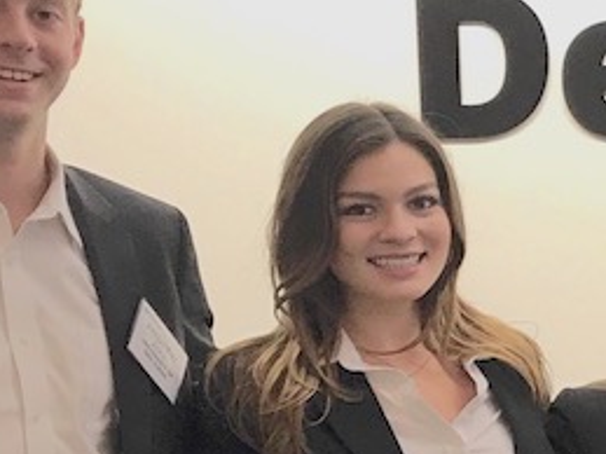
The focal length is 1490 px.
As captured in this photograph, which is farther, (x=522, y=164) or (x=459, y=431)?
(x=522, y=164)

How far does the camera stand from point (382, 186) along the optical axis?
2.50 m

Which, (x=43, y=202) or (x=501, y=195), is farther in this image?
(x=501, y=195)

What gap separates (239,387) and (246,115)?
6.40 feet

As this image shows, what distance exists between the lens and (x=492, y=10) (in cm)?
414

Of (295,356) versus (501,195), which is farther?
(501,195)

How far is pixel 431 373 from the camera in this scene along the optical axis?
2.58 metres

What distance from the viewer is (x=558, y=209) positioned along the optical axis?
420cm

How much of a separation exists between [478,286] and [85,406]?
198cm

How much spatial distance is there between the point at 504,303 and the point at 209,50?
110 cm

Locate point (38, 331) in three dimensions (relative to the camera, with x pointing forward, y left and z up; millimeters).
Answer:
(2534, 413, -170)

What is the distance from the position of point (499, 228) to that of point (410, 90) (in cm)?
46

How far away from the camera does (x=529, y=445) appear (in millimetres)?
2498

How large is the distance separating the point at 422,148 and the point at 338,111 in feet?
0.50

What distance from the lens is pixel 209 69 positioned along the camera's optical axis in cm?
438

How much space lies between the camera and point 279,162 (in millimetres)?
4403

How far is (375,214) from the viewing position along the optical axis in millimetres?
2520

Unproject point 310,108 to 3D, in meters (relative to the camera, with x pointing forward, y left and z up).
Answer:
(4.35, -0.03, 0.34)

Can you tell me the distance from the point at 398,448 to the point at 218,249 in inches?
82.3

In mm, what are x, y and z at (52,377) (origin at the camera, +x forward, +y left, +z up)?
(2524, 391, -244)

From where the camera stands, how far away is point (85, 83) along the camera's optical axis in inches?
176
